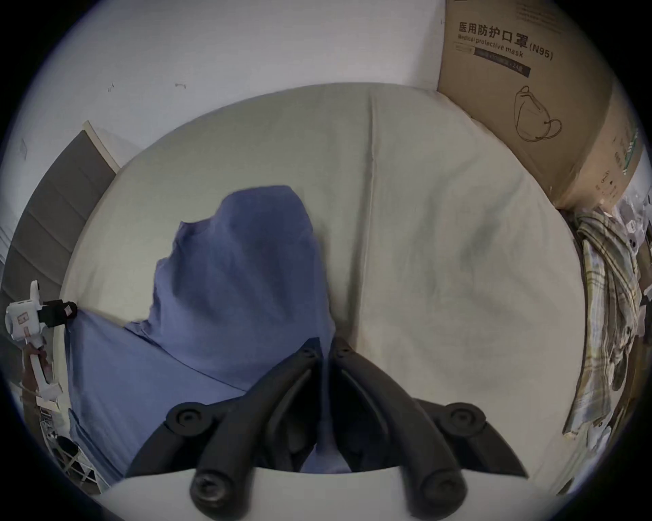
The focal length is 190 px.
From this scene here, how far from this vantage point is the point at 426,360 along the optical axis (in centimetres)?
11.7

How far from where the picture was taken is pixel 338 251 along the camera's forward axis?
16.3cm

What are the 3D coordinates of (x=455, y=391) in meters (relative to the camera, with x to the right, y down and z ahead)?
(0.099, 0.100, 0.102)

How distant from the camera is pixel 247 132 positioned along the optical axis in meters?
0.303

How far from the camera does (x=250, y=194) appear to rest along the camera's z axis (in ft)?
0.664

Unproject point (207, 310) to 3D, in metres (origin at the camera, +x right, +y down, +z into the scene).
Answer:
(-0.102, 0.043, 0.143)

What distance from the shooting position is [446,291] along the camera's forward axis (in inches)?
5.44

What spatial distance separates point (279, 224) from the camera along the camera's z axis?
0.178m

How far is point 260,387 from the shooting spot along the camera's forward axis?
60mm

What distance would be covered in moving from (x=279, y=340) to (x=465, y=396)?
152 mm

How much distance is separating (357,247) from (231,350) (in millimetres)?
135

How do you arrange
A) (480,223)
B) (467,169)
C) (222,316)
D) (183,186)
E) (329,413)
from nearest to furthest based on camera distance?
(329,413) → (222,316) → (480,223) → (467,169) → (183,186)

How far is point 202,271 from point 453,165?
0.334 metres

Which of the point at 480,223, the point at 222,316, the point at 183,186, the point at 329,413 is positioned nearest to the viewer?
the point at 329,413

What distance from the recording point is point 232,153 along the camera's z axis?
26.6 centimetres

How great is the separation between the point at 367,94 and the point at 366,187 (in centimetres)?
39.7

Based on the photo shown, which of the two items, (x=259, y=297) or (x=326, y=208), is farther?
(x=326, y=208)

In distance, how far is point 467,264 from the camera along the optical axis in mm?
146

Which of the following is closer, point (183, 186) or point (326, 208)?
point (326, 208)

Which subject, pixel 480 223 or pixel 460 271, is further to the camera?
pixel 480 223

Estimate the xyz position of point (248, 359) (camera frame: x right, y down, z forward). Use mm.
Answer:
(-58, 74, 125)

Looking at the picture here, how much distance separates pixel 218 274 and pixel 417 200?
210 mm

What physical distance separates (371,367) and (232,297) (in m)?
0.124
